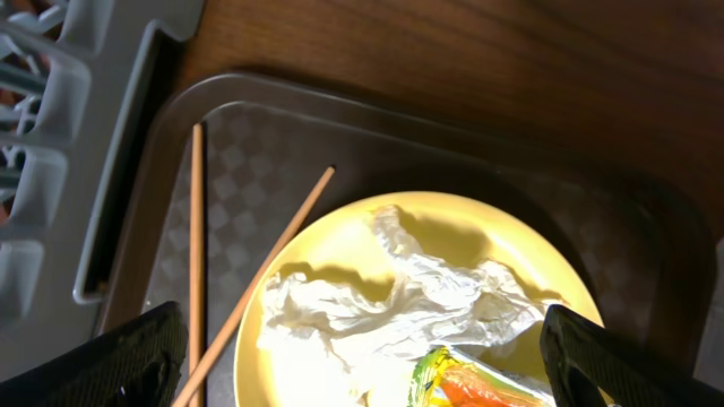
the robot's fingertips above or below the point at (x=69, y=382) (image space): above
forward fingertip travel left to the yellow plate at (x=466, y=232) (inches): 4.0
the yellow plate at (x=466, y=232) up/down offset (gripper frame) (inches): 1.0 down
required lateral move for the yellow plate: right
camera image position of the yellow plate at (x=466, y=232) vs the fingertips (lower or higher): higher
